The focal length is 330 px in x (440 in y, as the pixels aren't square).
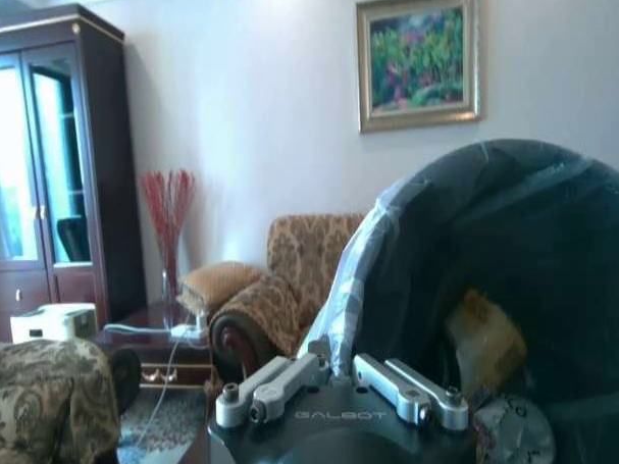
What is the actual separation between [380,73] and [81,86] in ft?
6.67

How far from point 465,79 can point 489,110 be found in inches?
8.98

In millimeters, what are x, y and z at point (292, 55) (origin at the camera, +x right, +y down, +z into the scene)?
(-123, -955, 2396)

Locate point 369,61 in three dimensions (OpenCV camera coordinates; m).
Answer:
(0.418, -0.883, 2.286)

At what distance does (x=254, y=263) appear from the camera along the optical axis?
255.3cm

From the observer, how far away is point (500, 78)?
7.106ft

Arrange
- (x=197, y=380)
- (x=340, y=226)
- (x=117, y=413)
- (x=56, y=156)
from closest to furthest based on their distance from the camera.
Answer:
(x=117, y=413) < (x=197, y=380) < (x=340, y=226) < (x=56, y=156)

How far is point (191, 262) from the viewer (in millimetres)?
2645

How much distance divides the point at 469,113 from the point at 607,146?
859 mm

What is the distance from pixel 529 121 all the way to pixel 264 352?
79.37 inches

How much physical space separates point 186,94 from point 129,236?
0.94 m

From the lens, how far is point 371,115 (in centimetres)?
231.7

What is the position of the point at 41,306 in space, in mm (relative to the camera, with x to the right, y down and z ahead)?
(-1988, 415, 2448)

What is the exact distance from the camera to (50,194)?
7.787 feet

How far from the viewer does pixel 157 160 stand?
2.64 metres

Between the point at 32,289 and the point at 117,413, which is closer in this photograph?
the point at 117,413

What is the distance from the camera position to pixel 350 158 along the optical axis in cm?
237.5

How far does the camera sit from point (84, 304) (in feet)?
7.15

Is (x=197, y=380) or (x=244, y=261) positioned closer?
(x=197, y=380)

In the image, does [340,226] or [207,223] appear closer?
[340,226]

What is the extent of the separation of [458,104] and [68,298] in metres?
2.94

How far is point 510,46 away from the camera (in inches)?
84.39

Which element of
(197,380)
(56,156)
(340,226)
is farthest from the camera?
(56,156)
